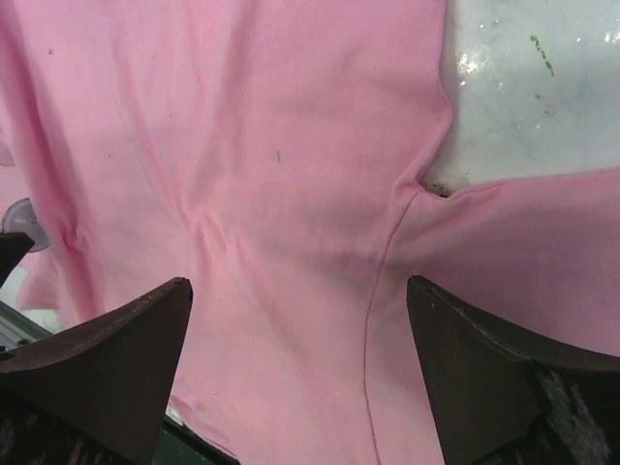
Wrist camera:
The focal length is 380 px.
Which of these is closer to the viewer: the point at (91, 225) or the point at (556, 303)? the point at (556, 303)
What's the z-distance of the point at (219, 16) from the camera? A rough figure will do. 7 inches
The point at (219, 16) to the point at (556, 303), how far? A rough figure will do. 7 inches
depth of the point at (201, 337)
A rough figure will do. 10 inches
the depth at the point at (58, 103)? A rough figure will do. 11 inches
